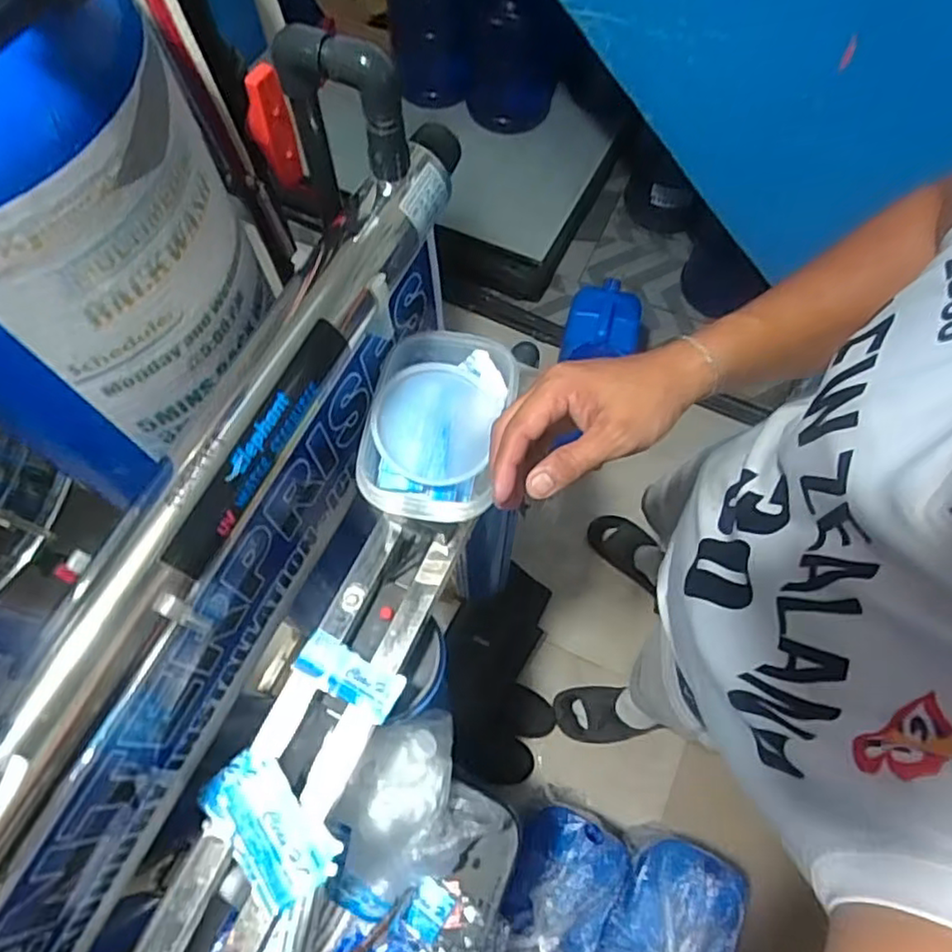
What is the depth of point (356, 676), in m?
0.580
